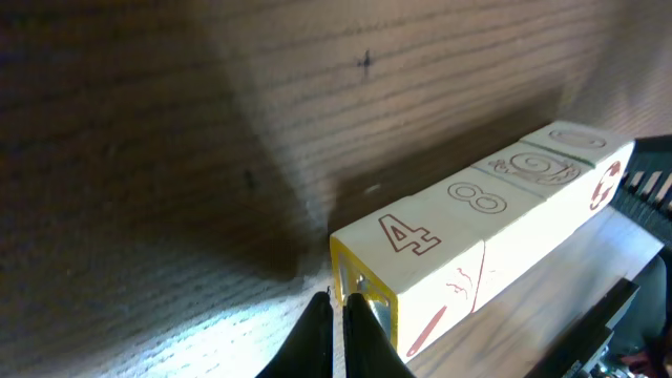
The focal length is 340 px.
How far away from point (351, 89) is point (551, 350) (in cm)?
44.0

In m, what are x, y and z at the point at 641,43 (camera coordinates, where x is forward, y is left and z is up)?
(0.178, -0.159, 0.077)

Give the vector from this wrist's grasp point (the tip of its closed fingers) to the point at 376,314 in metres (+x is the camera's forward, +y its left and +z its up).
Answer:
(-0.006, -0.011, 0.001)

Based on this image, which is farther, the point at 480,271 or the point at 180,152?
the point at 480,271

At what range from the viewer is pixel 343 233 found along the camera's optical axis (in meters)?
0.098

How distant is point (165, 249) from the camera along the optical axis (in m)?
0.072

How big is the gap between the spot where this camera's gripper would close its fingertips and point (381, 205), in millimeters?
34

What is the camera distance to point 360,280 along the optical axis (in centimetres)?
9.1

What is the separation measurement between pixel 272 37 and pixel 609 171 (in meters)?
0.132

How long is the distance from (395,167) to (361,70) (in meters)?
0.033

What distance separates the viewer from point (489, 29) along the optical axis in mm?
104

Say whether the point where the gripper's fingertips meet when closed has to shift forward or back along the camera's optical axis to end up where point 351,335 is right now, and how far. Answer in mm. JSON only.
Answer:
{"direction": "back", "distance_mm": 22}

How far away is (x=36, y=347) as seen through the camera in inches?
2.53

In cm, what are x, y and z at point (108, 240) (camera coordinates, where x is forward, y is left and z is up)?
(6.4, 4.4, -1.0)

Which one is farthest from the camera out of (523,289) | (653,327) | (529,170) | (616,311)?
(653,327)

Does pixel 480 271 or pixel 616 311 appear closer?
pixel 480 271

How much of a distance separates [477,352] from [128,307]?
22.3 centimetres

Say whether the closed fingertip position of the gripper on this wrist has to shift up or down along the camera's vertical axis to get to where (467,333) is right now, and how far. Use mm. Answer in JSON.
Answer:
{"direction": "down", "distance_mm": 51}

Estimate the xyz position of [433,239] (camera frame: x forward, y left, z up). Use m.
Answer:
(0.092, -0.025, -0.013)

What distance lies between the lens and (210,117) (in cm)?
6.6

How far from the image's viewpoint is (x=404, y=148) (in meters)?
0.103

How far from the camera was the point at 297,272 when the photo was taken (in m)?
0.097

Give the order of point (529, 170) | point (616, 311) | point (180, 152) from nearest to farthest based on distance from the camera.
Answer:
point (180, 152) < point (529, 170) < point (616, 311)

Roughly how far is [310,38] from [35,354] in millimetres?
83

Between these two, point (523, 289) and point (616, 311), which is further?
point (616, 311)

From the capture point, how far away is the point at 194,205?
2.81 inches

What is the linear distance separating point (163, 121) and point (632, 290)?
0.619 meters
